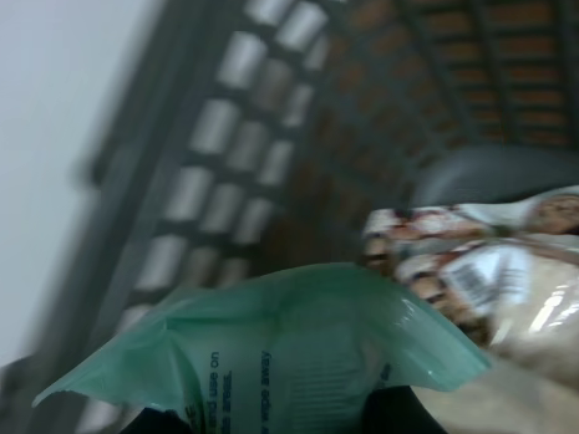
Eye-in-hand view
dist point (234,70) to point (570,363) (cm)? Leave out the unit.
22.8
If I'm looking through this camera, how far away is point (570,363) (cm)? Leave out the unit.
21.4
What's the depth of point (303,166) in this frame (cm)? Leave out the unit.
25.3
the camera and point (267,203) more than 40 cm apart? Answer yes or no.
no
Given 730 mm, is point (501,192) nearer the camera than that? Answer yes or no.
yes
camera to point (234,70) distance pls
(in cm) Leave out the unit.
20.7
